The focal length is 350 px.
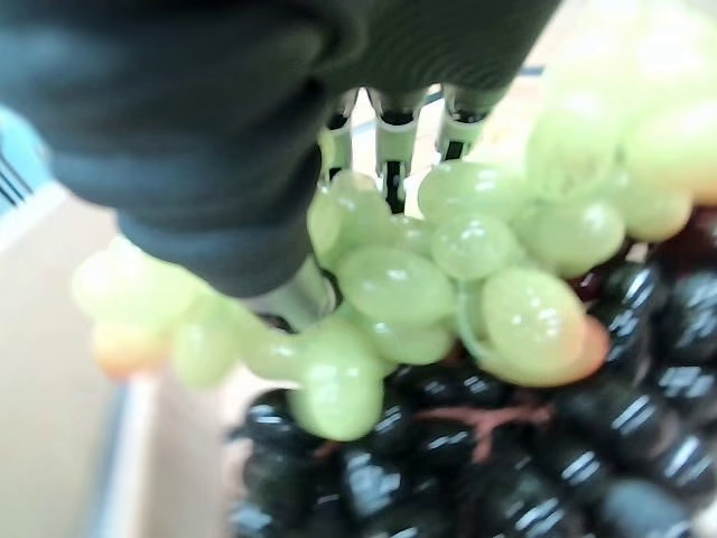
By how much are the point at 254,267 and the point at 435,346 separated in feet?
0.220

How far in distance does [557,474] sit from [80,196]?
12.0 centimetres

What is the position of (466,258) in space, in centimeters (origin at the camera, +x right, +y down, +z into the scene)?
(3.6, -0.8, 10.3)

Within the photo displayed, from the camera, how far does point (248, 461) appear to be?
10.9 centimetres

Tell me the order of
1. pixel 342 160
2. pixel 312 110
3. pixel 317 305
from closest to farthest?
pixel 312 110
pixel 317 305
pixel 342 160

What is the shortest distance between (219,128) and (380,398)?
0.084 m

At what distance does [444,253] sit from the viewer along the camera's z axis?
0.348ft

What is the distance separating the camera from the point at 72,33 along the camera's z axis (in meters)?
0.035

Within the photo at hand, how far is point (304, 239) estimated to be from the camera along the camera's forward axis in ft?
0.231

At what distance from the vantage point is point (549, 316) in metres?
0.093

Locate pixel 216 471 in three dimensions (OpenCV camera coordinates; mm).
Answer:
(-50, 75, 144)

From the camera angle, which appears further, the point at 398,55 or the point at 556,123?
the point at 556,123

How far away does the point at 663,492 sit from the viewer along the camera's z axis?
87 mm

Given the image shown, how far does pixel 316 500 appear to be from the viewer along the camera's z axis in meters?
0.101

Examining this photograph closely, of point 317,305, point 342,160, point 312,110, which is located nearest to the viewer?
point 312,110

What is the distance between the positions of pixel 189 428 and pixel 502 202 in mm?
139

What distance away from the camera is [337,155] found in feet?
0.503

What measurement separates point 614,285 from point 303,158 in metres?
0.102

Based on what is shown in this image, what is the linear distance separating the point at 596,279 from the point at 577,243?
0.051ft

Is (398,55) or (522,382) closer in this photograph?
(398,55)

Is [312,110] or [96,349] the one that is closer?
[312,110]

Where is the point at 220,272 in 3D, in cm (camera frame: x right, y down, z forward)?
(-2.2, -0.2, 6.4)

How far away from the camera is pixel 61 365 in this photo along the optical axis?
0.457 feet
